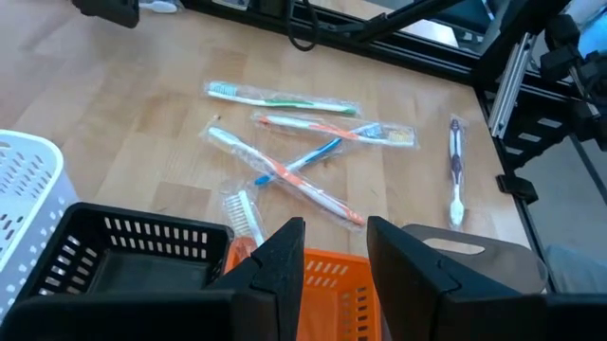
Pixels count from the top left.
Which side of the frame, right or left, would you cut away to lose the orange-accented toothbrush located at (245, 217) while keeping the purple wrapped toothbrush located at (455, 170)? Left
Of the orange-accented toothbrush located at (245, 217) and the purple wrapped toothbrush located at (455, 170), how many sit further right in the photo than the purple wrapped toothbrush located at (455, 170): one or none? None
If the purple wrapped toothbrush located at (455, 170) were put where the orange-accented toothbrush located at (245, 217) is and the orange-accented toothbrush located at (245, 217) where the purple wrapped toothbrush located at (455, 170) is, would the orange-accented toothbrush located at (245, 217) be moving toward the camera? No
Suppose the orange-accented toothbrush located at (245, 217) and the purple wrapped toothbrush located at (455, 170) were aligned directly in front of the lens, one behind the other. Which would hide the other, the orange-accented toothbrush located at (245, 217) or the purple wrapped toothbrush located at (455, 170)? The orange-accented toothbrush
